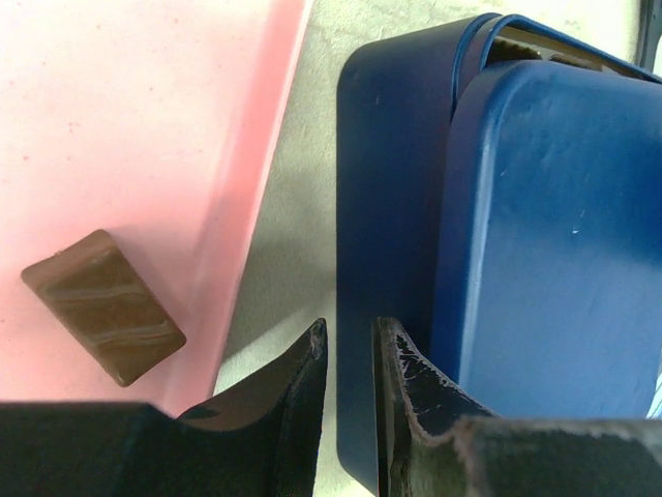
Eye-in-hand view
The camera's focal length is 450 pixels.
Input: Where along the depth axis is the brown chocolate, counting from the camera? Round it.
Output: roughly 10 centimetres
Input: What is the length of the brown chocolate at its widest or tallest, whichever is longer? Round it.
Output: roughly 3 centimetres
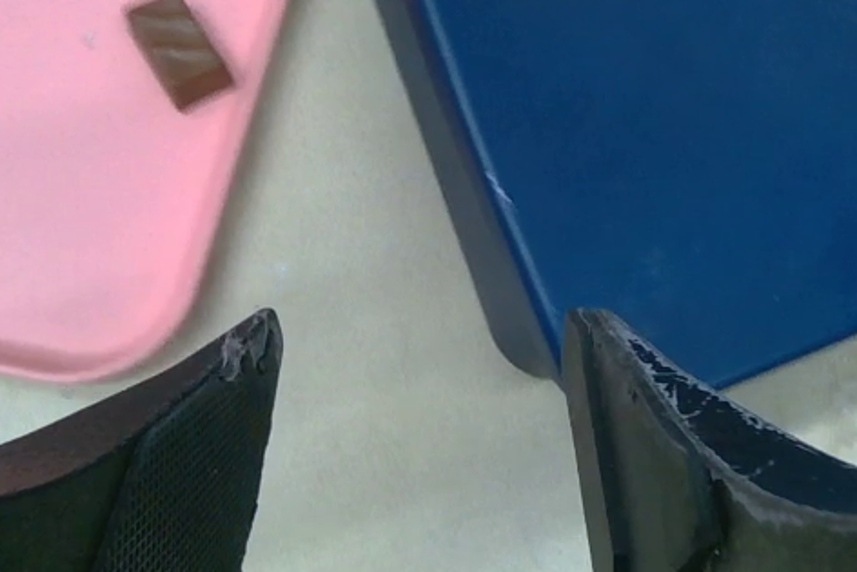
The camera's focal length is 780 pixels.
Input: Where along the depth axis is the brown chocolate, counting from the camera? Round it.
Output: roughly 25 centimetres
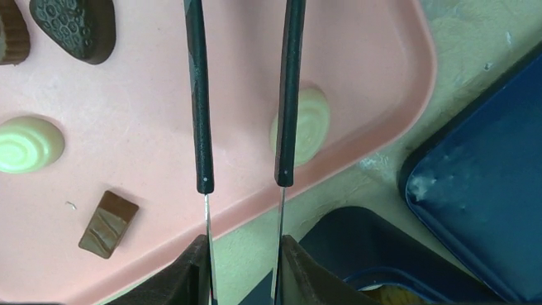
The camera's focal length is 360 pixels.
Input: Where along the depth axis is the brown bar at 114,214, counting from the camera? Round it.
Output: roughly 19 centimetres
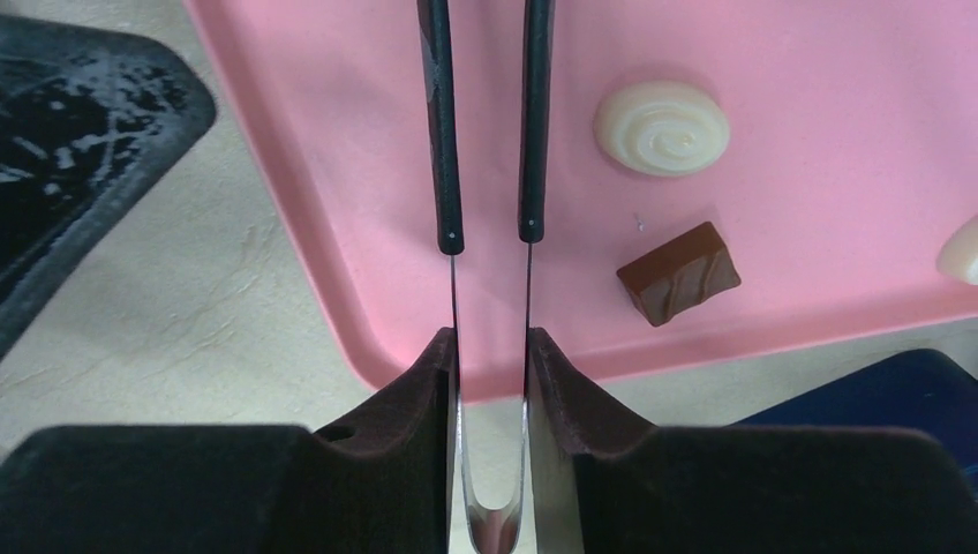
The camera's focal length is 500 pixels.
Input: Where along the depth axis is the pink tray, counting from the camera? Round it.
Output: roughly 17 centimetres
